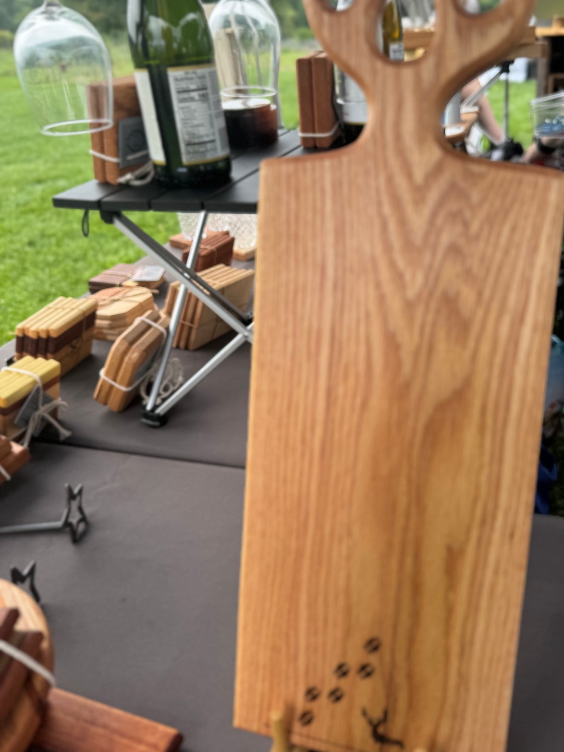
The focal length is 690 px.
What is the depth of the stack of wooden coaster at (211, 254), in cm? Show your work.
Edges: (210, 232), (210, 267)
Actual span ≈ 8.2 cm
Apparent span = 267 - 232 = 35 px
Distance = focal length × actual span / apparent span = 690 × 8.2 / 35 = 161.7 cm
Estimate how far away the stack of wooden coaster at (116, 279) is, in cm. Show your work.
Edges: (88, 289), (137, 265)
Actual span ≈ 12.4 cm
Apparent span = √((137 - 88)² + (289 - 265)²) = 55 px
Distance = focal length × actual span / apparent span = 690 × 12.4 / 55 = 155.6 cm
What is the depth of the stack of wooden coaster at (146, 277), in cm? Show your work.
Edges: (130, 275), (164, 281)
Actual span ≈ 8.0 cm
Apparent span = √((164 - 130)² + (281 - 275)²) = 35 px
Distance = focal length × actual span / apparent span = 690 × 8.0 / 35 = 157.7 cm
